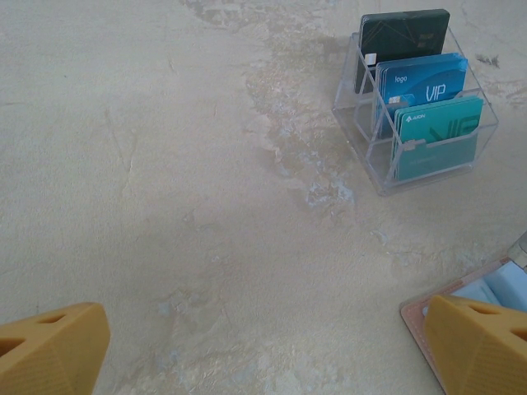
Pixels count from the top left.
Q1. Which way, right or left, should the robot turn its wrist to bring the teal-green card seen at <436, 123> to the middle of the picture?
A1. right

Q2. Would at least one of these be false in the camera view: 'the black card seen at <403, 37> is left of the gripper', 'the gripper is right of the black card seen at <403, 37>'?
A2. yes

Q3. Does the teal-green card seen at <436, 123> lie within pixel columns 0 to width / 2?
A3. no

